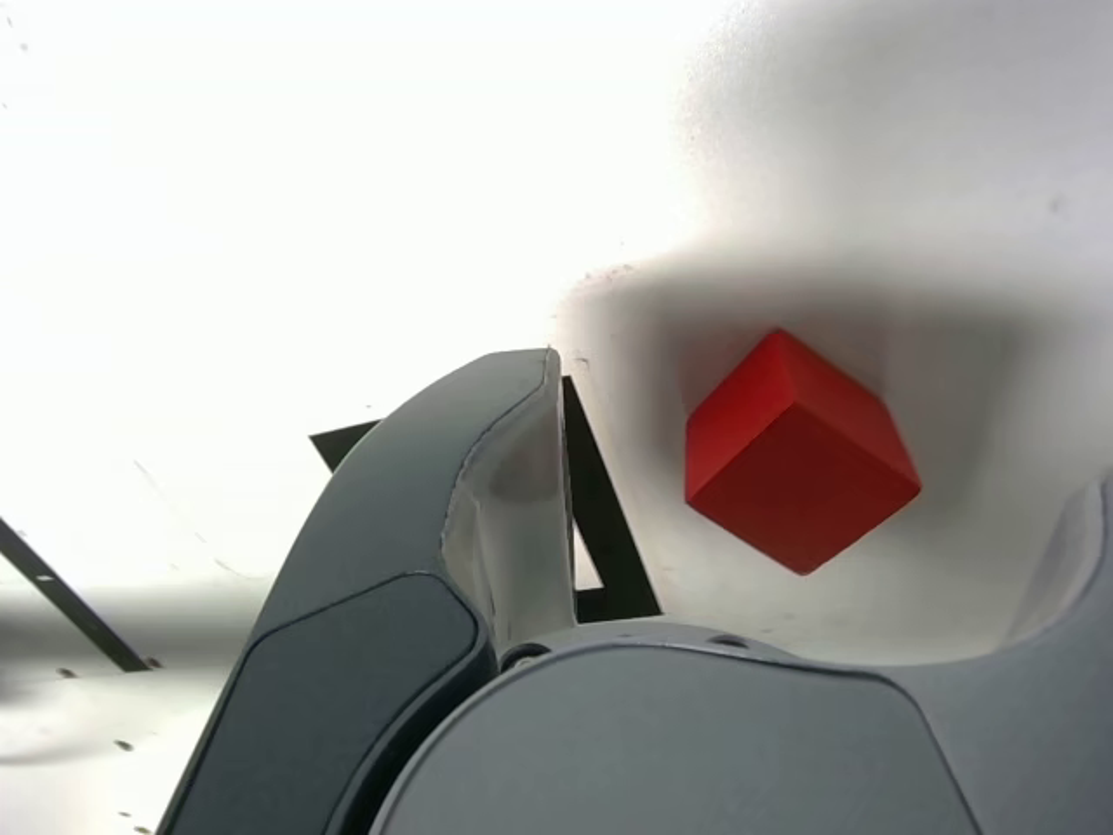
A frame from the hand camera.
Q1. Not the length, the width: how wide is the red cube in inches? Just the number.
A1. 2.1

